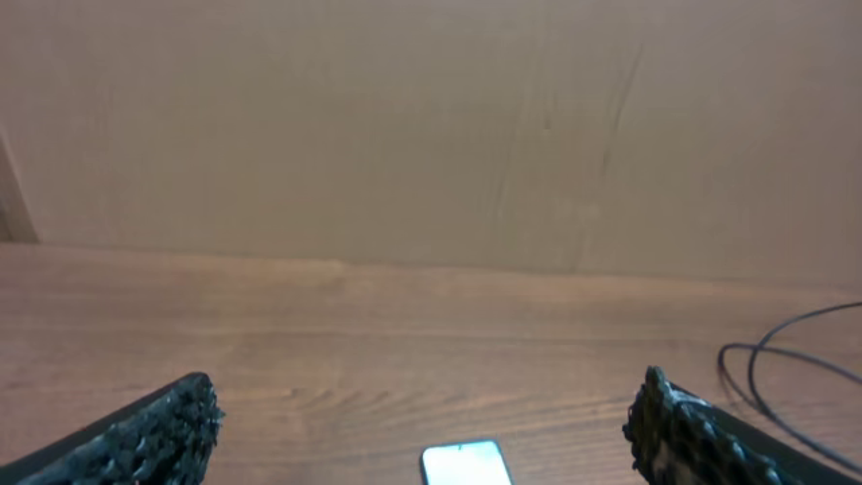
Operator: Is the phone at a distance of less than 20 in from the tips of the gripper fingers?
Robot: Yes
